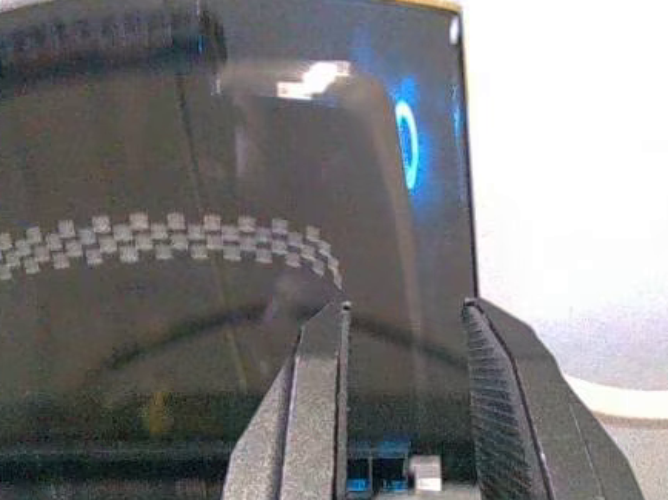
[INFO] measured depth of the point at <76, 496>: 0.39 m
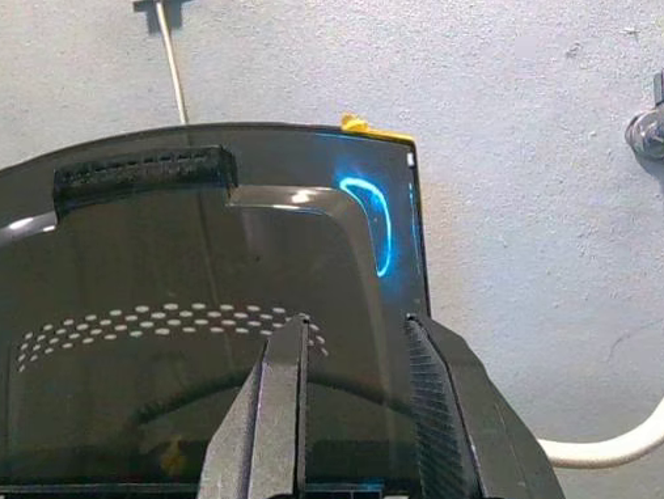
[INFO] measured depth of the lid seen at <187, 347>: 0.42 m
